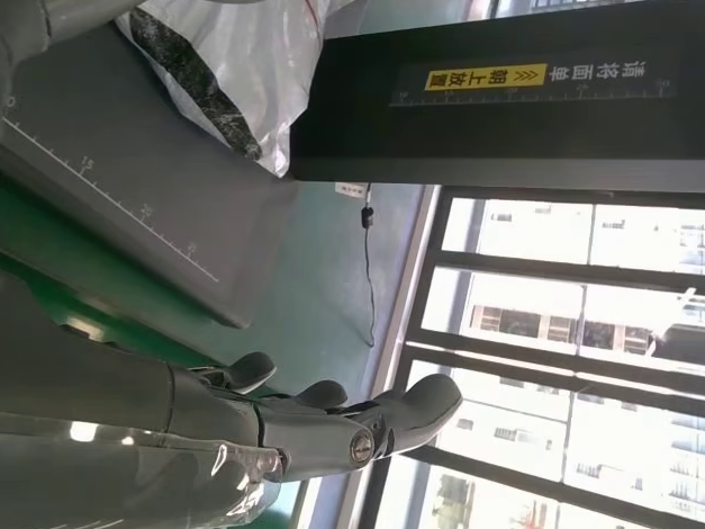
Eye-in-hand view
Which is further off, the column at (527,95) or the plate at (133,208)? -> The column.
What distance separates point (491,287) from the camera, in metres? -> 3.093 metres.
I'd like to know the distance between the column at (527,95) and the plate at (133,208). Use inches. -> 11.2 inches.
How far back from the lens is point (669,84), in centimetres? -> 31.9 centimetres.
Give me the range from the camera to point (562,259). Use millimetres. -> 3018 millimetres.
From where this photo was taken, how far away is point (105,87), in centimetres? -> 26.3 centimetres.
